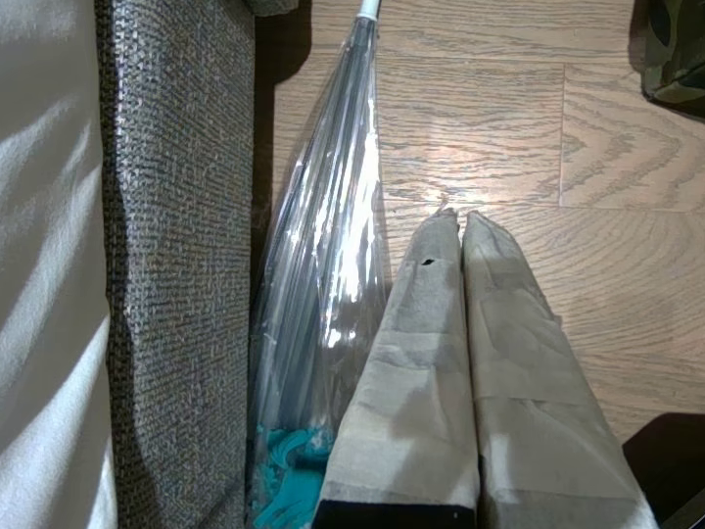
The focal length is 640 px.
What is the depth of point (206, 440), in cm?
37.3
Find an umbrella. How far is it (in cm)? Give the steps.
Pixel: (321, 292)
Endpoints: (267, 251), (383, 273)
Span in the image = sqrt((383 - 267)^2 + (273 - 251)^2) = 118 px
Actual span: about 10.2 cm
Depth = focal length * actual span / span in the image = 640 * 10.2 / 118 = 55.3 cm
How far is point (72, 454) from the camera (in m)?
0.23
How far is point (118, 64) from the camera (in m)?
0.27
